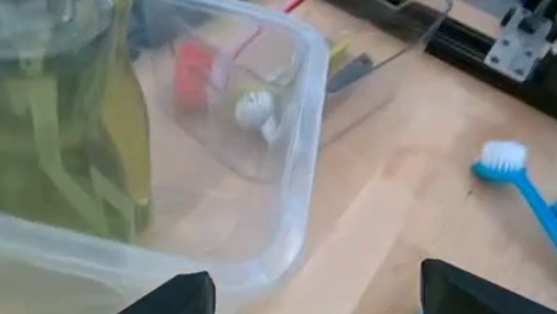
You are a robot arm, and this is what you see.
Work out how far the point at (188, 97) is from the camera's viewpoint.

36.9 cm.

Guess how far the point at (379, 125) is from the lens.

47.4 cm.

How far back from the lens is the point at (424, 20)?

59.5 cm.

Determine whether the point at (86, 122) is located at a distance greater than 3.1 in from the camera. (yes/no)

Yes.

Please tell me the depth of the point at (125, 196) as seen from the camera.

23.0 cm.

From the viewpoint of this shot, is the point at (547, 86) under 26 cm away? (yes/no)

No.

